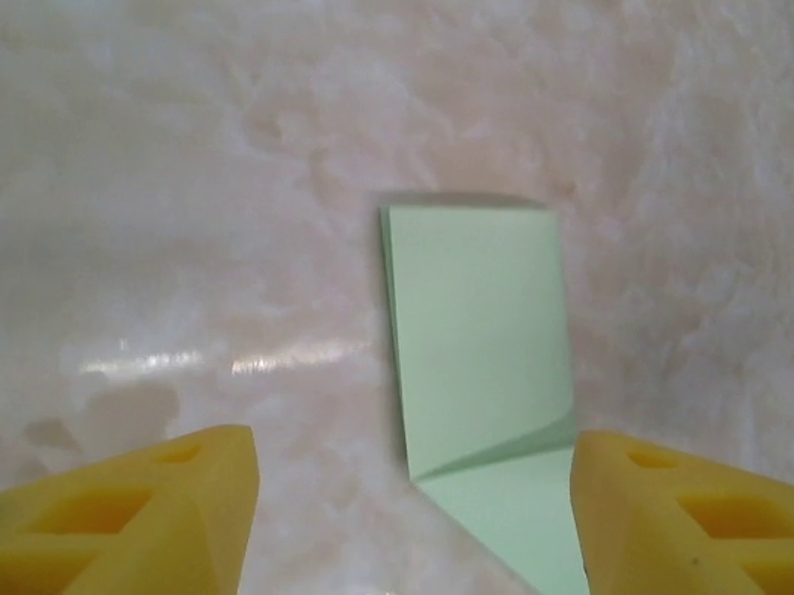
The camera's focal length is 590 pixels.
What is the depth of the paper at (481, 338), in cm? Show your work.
True size ~ 14.5 cm
Endpoints: (468, 208), (503, 559)
Apparent size = sqrt((503 - 468)**2 + (559 - 208)**2) = 353 px
Distance = focal length * true size / apparent size = 590 * 14.5 / 353 = 24.2 cm
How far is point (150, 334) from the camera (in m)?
0.18
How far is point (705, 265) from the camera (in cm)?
34.7
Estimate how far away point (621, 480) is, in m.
0.07
